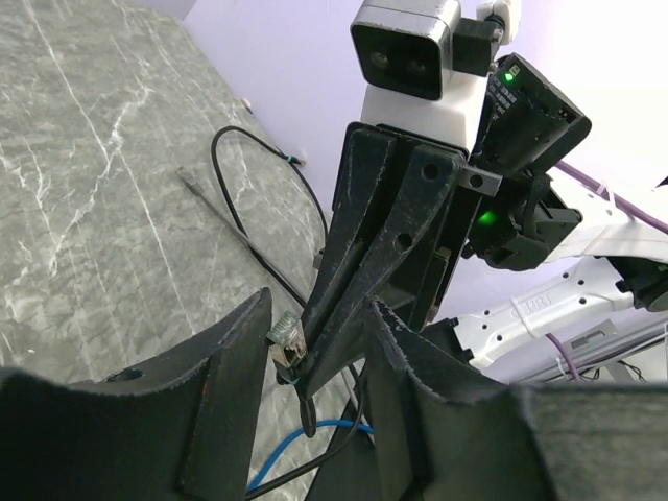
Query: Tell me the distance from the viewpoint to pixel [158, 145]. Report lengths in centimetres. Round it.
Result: 53 cm
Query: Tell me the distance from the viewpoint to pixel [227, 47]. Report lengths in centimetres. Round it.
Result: 81 cm
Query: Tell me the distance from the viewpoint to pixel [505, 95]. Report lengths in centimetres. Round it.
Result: 23 cm
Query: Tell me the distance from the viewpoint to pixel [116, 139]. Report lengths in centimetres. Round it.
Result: 47 cm
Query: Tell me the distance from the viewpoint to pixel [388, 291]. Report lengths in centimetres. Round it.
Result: 21 cm
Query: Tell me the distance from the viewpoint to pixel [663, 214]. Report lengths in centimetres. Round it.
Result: 36 cm
